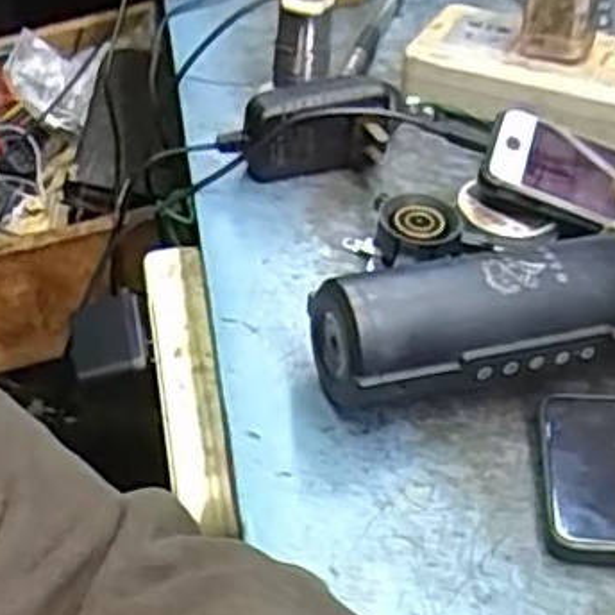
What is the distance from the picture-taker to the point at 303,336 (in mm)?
444

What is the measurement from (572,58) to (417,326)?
0.239 m

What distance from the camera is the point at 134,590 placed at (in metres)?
0.258

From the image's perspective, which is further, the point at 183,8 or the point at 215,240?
the point at 183,8

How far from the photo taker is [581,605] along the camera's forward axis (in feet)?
1.147

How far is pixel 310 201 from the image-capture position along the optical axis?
52.3cm

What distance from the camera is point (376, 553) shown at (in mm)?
360

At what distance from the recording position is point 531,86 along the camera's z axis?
0.567 m

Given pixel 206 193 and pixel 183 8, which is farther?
pixel 183 8

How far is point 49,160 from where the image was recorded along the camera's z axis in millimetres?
797

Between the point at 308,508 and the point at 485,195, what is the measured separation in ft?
0.636

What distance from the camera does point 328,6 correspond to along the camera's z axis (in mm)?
545

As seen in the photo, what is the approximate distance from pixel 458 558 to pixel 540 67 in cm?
30.6

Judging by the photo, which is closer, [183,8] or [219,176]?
[219,176]

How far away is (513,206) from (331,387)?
0.464 ft

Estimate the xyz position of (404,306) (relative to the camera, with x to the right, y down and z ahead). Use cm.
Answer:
(3.7, 0.0, 39.3)

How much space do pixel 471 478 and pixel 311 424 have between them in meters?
0.066

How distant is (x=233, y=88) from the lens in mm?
585

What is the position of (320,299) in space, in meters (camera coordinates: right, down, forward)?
(0.005, -0.002, 0.410)

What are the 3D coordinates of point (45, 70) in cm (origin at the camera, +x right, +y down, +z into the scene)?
(-20.0, -17.7, 81.0)

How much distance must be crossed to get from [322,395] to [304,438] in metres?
0.024
